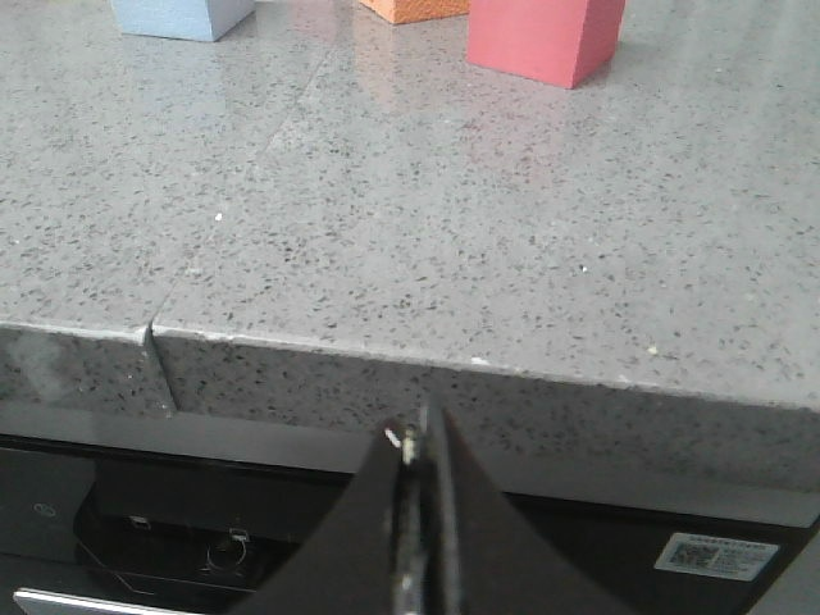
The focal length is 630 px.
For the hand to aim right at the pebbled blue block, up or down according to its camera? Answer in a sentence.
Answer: I'd say up.
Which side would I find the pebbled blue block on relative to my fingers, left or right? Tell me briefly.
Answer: Left, that's it.
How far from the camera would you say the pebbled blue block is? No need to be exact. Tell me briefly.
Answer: 35 cm.
